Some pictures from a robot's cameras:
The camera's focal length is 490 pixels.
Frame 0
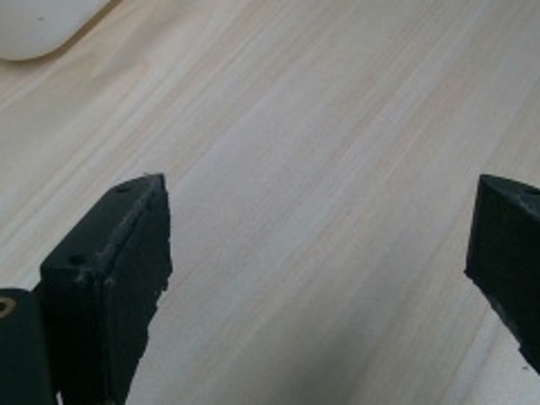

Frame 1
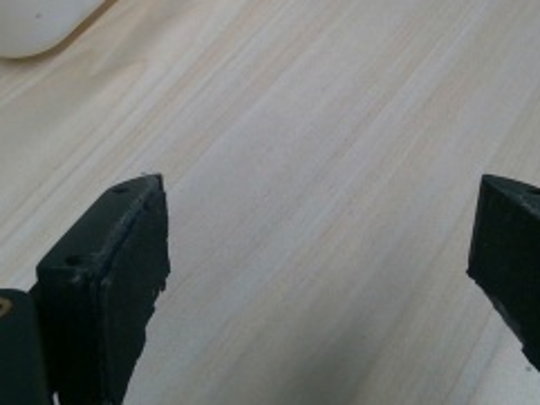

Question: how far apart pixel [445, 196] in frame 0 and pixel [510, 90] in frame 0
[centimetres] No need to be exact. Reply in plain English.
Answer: It's about 6 cm.

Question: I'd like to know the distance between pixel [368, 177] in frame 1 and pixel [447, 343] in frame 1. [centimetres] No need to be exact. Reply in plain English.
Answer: It's about 6 cm.

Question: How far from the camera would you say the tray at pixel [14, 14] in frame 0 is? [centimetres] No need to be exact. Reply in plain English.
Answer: 17 cm or so.

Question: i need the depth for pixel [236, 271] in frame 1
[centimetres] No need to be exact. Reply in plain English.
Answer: 15 cm or so.

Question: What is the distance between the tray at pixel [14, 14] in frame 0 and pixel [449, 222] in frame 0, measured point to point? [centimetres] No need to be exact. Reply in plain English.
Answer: Somewhere around 17 cm.

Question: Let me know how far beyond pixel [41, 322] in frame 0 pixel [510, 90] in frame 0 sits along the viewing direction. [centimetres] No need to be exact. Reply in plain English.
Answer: By about 11 cm.

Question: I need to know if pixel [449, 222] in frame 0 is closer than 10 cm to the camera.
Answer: no

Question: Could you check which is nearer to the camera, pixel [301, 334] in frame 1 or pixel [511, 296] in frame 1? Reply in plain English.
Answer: The closer one is pixel [511, 296] in frame 1.

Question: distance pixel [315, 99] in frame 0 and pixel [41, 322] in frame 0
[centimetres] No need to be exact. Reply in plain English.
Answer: Straight line: 14 cm.

